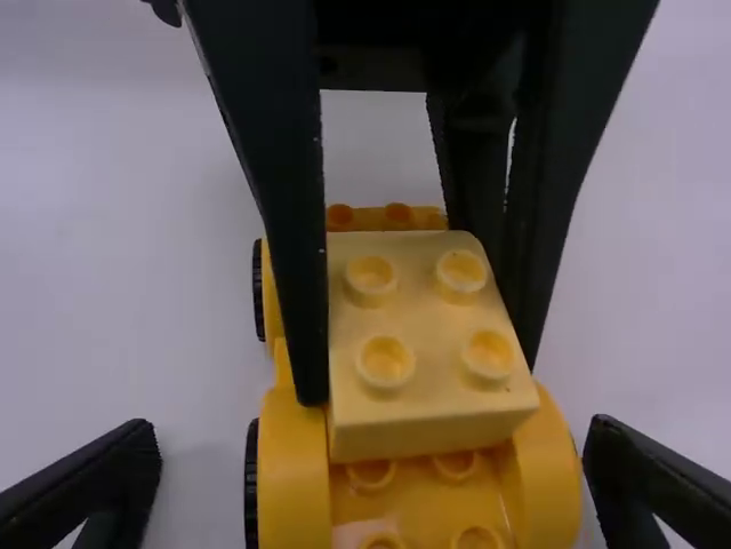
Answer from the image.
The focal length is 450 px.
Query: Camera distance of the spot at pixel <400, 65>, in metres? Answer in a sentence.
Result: The spot at pixel <400, 65> sits 0.11 metres from the camera.
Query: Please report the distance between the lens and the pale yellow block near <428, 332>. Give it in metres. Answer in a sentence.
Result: In this image, the depth of the pale yellow block near <428, 332> is roughly 0.08 metres.
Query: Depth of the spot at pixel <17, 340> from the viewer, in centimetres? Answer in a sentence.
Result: The range from the camera to the spot at pixel <17, 340> is 12 centimetres.
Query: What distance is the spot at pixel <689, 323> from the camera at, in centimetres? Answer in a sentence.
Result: The estimated depth of the spot at pixel <689, 323> from the camera is 14 centimetres.
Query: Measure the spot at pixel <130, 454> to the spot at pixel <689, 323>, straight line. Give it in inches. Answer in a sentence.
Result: The actual distance between the spot at pixel <130, 454> and the spot at pixel <689, 323> is close to 6 inches.
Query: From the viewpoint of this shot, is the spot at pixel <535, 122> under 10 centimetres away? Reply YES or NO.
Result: YES
